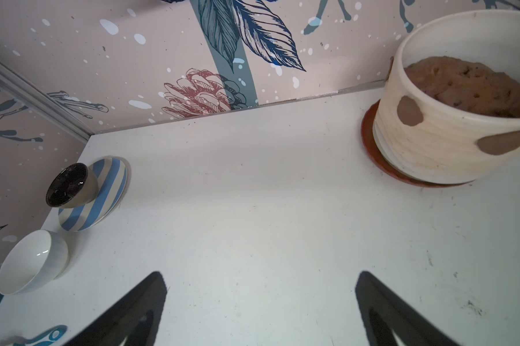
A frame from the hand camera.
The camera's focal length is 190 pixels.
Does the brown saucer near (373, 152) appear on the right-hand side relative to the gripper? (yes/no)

yes

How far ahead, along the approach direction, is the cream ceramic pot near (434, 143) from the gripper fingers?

about 18.9 centimetres

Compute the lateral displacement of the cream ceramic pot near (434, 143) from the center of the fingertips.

right by 23.4 centimetres

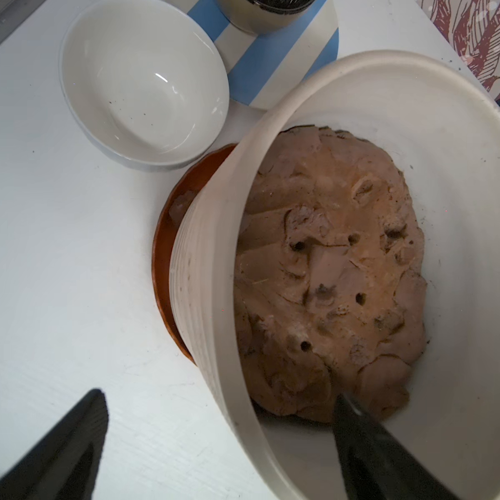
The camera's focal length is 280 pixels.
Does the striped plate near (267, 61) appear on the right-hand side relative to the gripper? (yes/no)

yes

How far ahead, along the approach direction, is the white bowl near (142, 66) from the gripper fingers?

about 21.1 centimetres

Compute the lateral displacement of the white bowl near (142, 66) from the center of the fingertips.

left by 6.7 centimetres

